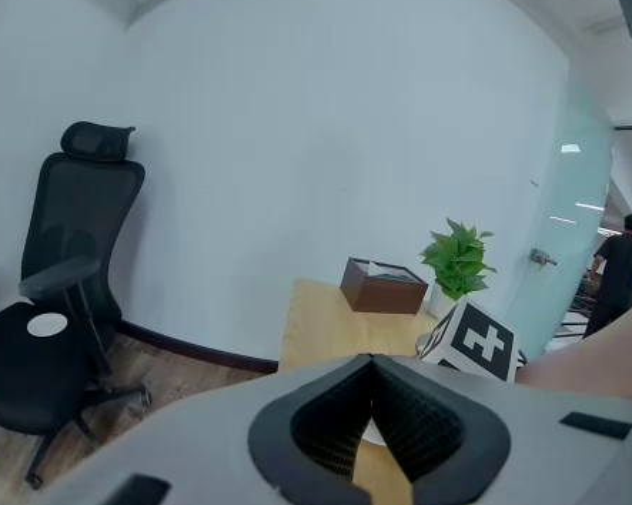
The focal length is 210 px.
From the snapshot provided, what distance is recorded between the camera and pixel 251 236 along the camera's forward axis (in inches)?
36.39

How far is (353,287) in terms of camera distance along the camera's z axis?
0.531m

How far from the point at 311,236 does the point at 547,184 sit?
1.396m

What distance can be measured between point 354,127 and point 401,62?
0.379 meters

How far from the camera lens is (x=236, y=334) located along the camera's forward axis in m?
1.076

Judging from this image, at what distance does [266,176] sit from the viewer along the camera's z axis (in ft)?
2.794

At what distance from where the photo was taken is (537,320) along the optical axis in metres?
0.954

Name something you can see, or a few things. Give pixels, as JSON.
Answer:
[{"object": "person", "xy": [622, 263]}]

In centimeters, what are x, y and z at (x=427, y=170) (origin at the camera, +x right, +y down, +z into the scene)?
(47.3, -36.6, 81.8)

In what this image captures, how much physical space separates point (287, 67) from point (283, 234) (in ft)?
2.251

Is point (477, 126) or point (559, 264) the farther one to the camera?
point (559, 264)

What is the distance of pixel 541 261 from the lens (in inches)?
32.16

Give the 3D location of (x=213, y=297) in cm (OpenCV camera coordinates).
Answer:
(-49.4, 21.1, 101.7)

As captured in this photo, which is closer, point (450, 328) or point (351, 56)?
point (450, 328)

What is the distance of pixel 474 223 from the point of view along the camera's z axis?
0.877 m

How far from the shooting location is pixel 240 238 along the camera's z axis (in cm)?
92.9

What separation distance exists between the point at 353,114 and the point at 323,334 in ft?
2.654

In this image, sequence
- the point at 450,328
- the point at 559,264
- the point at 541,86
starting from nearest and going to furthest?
the point at 450,328, the point at 541,86, the point at 559,264
